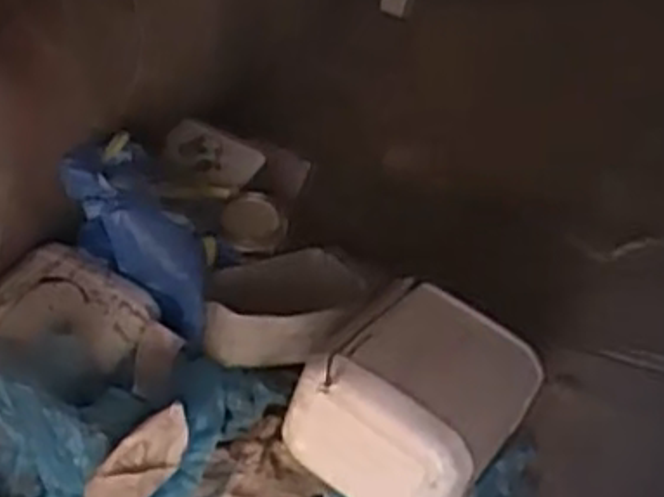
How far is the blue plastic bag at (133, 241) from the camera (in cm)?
147.8
